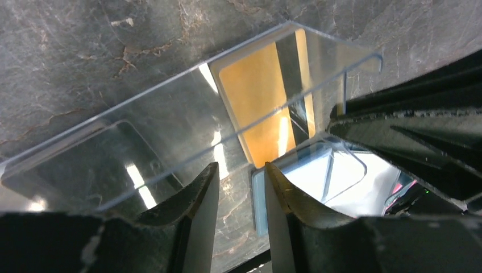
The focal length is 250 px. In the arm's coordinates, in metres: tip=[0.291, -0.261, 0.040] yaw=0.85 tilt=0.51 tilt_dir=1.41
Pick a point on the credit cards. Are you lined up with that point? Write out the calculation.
Credit cards: pixel (258, 108)
Going straight down, the gripper lands at: (222, 139)
Error right in the picture ≈ 0.027 m
Error up in the picture ≈ 0.020 m
Picture right, in the arm's axes = (cos(yaw), sin(yaw)) = (cos(0.85), sin(0.85)) = (0.660, 0.751)
Picture up, in the arm's axes = (-sin(yaw), cos(yaw)) = (-0.751, 0.660)
Move = error right * picture right + error up * picture up = 0.027 * (0.660, 0.751) + 0.020 * (-0.751, 0.660) = (0.003, 0.033) m
Target = tip + move = (0.291, -0.261) + (0.003, 0.033) = (0.294, -0.228) m
Distance to move = sqrt(0.003^2 + 0.033^2) = 0.033 m
Lined up (within 0.02 m)? 0.033 >= 0.02, so no
